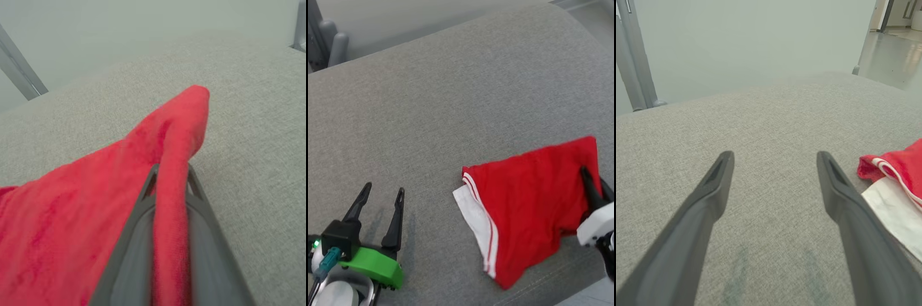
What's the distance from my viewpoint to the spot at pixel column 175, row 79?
28.2 cm

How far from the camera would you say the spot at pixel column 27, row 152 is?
25.8 cm

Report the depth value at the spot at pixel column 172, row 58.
33.4 cm

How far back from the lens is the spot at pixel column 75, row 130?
26.0 cm

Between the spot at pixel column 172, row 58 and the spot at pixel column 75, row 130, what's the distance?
19.2 cm

